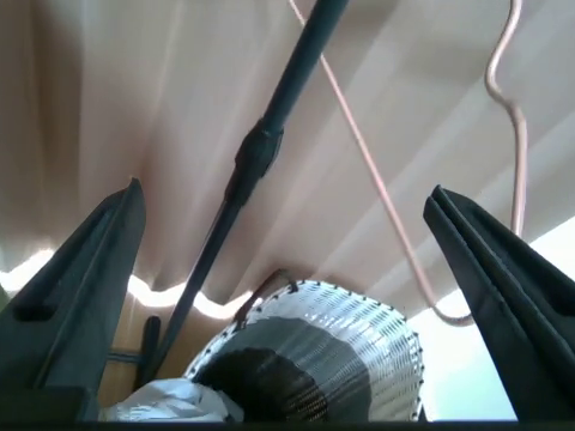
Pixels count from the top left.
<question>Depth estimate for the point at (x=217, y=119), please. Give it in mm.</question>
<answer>675 mm.</answer>
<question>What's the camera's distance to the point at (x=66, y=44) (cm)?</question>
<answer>52.0 cm.</answer>
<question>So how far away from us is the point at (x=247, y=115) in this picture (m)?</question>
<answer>0.672 m.</answer>
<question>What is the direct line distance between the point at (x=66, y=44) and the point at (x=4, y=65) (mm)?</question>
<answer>101 mm.</answer>
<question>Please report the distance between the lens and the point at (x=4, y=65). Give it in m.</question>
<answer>0.528 m.</answer>
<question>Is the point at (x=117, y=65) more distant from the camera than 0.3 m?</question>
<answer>Yes.</answer>
